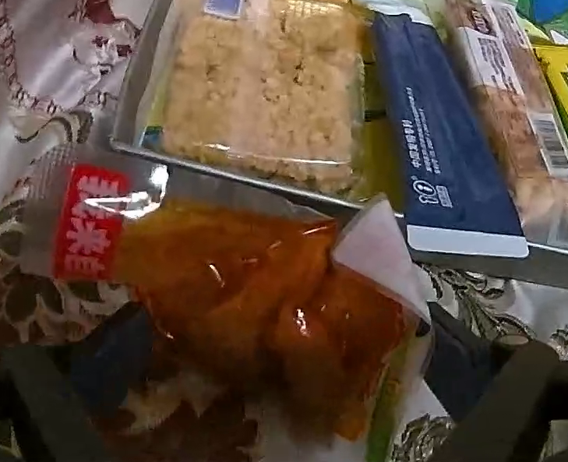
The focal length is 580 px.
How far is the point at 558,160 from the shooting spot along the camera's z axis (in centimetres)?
20.9

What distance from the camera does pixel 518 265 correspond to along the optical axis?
19.9 centimetres

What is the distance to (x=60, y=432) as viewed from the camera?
0.233 ft

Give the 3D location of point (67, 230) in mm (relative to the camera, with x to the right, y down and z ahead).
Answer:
(-46, 0, 116)

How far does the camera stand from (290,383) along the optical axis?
0.497ft

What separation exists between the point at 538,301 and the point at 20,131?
0.671 ft

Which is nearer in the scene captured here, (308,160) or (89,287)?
(89,287)

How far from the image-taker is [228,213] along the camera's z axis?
14.4 centimetres

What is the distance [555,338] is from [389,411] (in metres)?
0.100

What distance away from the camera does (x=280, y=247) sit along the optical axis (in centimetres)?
15.1

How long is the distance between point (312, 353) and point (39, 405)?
0.082 m

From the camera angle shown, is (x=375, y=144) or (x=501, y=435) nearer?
(x=501, y=435)

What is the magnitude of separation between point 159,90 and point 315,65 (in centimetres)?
6.4

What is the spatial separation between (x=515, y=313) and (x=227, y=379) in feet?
0.369

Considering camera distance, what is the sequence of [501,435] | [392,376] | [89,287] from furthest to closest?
1. [89,287]
2. [392,376]
3. [501,435]

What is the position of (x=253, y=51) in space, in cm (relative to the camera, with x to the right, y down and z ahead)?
(-1.2, -7.1, 22.1)

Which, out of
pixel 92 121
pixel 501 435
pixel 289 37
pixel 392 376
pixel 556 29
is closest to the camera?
pixel 501 435

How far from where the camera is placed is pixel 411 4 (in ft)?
0.909

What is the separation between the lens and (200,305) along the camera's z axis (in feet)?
0.483

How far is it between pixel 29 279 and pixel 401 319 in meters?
0.107

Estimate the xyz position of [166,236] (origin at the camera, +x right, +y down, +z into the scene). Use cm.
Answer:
(-2.8, 0.1, 13.4)

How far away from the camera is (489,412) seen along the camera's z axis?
0.256ft

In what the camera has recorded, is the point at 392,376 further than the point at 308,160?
No
